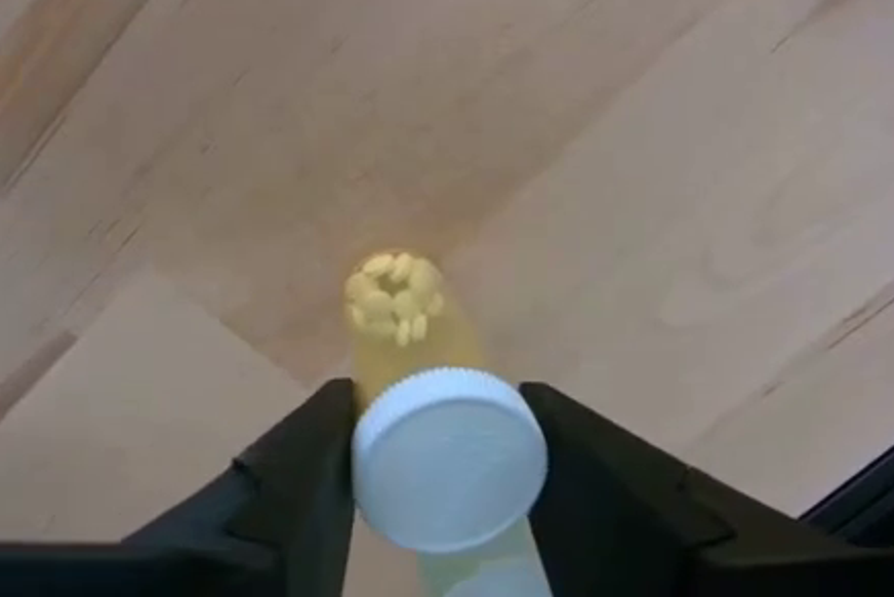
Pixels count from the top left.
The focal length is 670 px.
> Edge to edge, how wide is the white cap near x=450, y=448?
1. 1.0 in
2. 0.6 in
1. 1.0 in
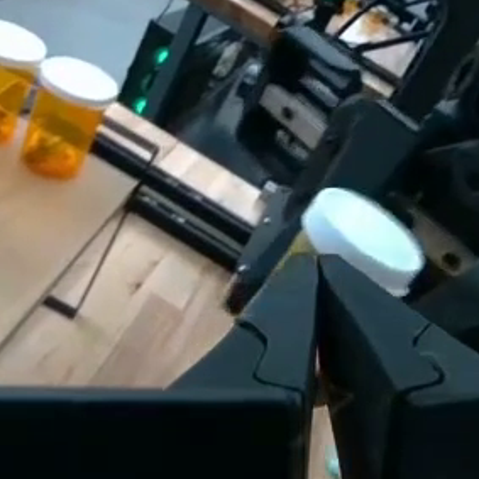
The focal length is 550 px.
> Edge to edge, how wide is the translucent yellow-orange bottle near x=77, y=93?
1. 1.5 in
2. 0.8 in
1. 1.5 in
